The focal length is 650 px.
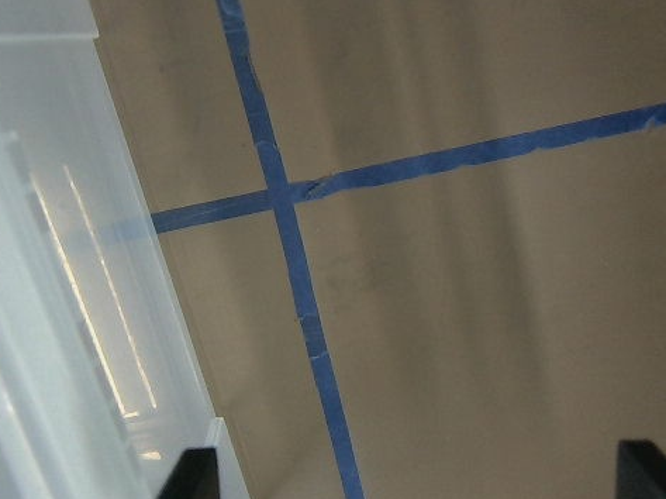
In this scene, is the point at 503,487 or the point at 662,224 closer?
the point at 662,224

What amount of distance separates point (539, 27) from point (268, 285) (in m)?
0.173

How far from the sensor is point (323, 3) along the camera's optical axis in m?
0.281

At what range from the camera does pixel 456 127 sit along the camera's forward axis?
296 millimetres

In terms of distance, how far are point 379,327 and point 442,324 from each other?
32 millimetres

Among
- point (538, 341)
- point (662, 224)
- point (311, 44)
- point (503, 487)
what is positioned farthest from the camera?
point (503, 487)

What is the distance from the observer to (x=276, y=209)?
0.310 meters

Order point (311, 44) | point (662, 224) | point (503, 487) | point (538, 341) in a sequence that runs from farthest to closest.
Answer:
point (503, 487)
point (538, 341)
point (662, 224)
point (311, 44)

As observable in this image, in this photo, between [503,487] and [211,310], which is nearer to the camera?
[211,310]

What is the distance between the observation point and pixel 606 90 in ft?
0.950

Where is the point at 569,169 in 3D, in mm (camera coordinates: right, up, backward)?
(111, 37, -301)

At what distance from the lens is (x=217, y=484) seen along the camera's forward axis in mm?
149

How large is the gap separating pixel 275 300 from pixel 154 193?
0.077 metres

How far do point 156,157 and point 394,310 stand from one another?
135mm

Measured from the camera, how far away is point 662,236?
310mm

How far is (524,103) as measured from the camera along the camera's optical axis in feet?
0.959

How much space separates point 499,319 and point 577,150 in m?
0.091

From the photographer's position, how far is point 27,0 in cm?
28.3

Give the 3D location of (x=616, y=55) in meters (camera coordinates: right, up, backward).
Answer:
(0.127, 0.087, -0.285)

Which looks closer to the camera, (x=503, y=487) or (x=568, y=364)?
(x=568, y=364)

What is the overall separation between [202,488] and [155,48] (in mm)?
212

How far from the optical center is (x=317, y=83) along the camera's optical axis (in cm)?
29.2

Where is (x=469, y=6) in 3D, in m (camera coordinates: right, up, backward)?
(0.060, 0.106, -0.280)
